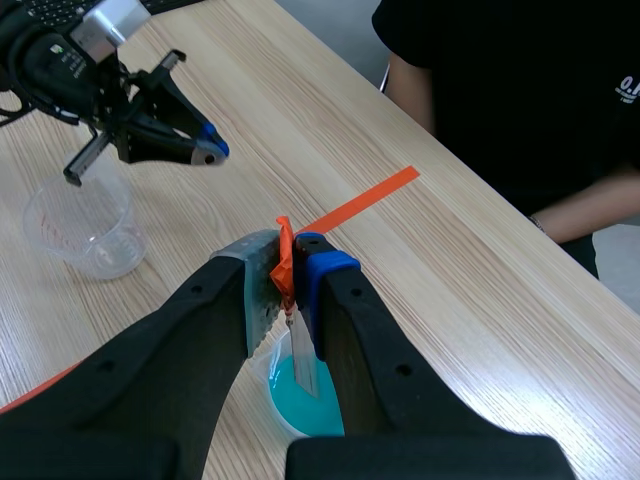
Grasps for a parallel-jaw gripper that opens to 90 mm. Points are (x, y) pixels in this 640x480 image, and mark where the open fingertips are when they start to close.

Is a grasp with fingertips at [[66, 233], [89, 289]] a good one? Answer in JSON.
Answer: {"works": true}

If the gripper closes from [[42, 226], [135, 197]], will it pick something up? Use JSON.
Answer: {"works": false, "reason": "misses"}

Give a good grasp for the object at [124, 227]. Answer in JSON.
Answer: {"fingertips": [[104, 224], [147, 253]]}

